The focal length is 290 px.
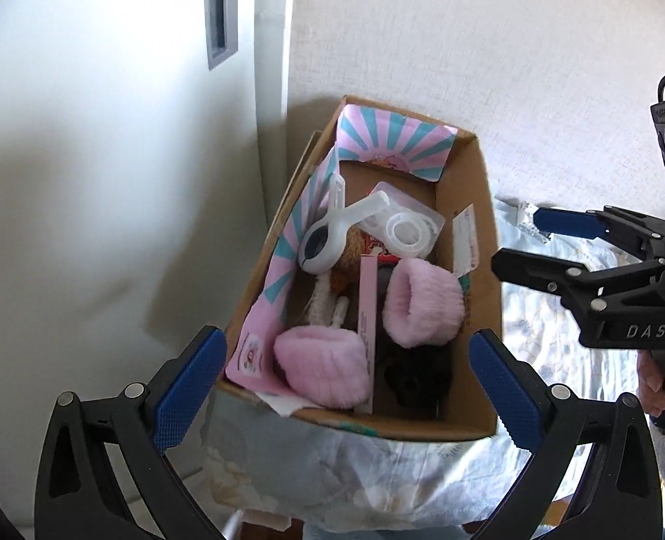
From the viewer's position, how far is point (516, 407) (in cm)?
6.5

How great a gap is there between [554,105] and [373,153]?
236 millimetres

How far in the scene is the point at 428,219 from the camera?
0.278 meters

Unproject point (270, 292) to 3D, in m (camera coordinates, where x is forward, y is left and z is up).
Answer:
(0.207, 0.045, -0.016)

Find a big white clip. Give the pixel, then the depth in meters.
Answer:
(329, 236), 0.245 meters

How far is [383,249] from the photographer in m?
0.270

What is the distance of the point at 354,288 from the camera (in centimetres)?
26.5

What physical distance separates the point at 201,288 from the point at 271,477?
0.203 metres

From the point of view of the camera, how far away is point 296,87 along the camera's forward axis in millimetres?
293

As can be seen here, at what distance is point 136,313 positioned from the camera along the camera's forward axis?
0.616ft

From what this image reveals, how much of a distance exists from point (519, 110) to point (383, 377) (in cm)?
32.0

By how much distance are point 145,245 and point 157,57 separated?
137 mm

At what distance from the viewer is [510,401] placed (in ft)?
0.227

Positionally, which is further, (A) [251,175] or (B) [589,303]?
(A) [251,175]

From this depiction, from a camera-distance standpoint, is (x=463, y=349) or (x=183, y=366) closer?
(x=183, y=366)

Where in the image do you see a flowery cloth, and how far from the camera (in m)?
(396, 477), 0.208 m

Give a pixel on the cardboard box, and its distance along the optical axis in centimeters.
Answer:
(478, 219), 24.1 centimeters

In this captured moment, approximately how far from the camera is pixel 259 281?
0.189 metres

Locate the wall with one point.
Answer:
(512,53)

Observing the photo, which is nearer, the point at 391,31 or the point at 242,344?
the point at 242,344

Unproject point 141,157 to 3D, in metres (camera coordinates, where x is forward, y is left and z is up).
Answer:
(0.157, 0.132, 0.074)
